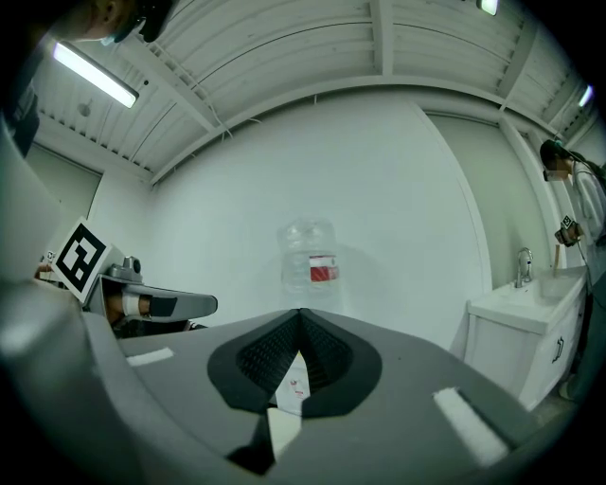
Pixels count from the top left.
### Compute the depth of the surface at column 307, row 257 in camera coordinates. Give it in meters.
0.544 meters

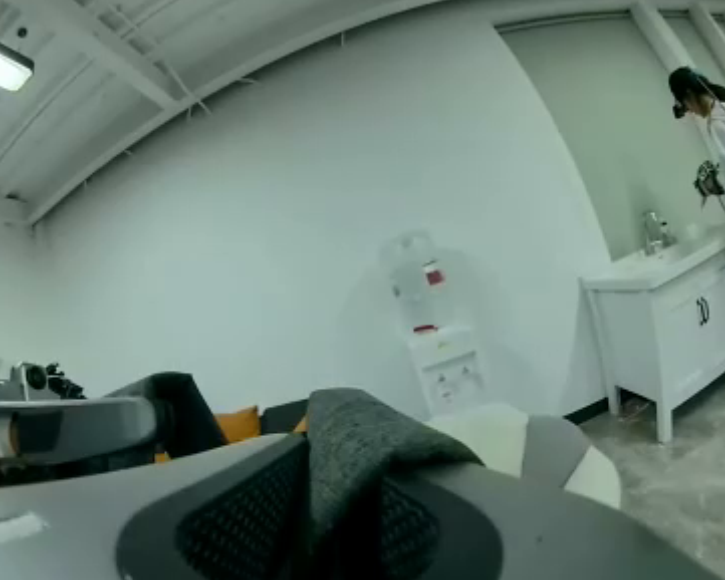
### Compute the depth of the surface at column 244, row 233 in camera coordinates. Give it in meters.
1.708 meters

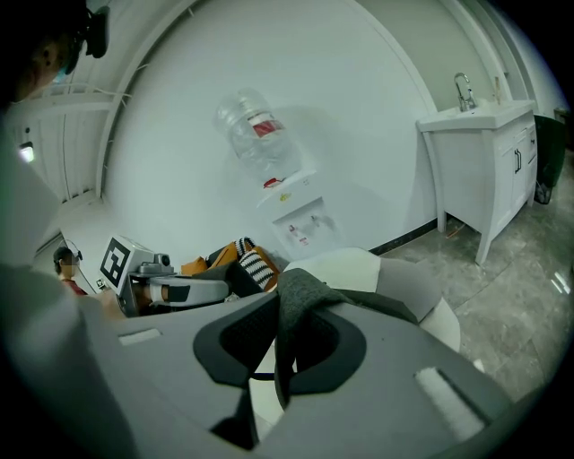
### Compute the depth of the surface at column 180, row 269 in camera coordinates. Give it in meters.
1.493 meters

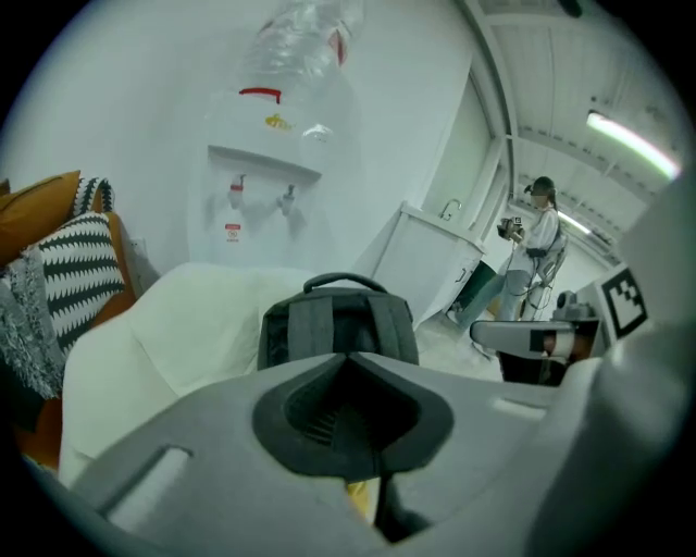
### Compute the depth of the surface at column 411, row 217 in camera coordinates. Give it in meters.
0.971 meters

